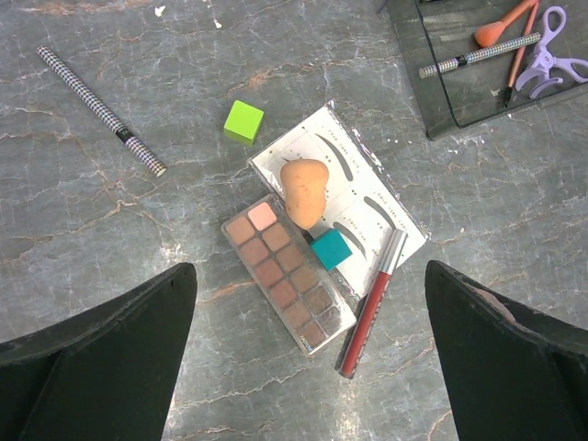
further back: the spot at (544, 109) or the spot at (163, 339): the spot at (544, 109)
further back: the spot at (531, 82) or the spot at (72, 397): the spot at (531, 82)
the spot at (285, 91) camera distance: 34.5 cm
the spot at (85, 240) z distance from camera: 31.1 cm
the spot at (219, 410) z distance from camera: 31.8 cm
the spot at (163, 339) to the spot at (531, 82) dist: 41.6 cm
est. distance the spot at (544, 109) to the spot at (219, 410): 41.5 cm
